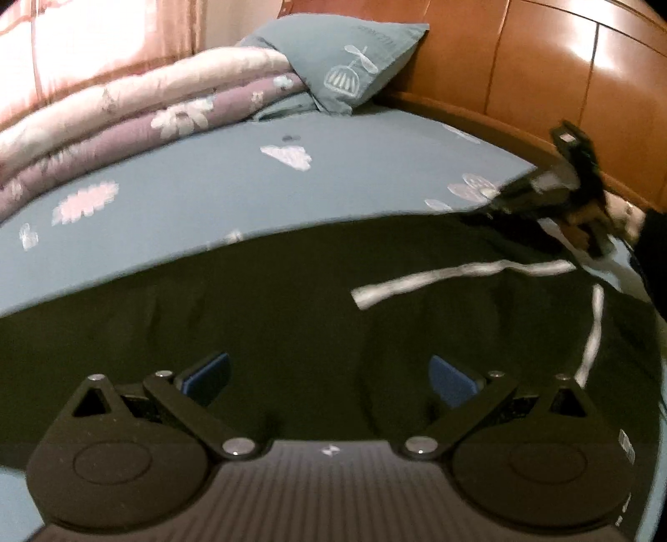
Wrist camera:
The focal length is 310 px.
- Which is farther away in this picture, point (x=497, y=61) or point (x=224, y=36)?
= point (x=224, y=36)
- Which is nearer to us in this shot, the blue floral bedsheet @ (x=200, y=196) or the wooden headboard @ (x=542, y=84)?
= blue floral bedsheet
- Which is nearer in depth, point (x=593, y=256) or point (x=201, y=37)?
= point (x=593, y=256)
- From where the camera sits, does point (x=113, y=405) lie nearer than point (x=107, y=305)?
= Yes.
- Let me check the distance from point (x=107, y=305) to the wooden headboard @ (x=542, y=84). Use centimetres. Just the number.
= 92.4
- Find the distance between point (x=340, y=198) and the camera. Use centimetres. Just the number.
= 41.7
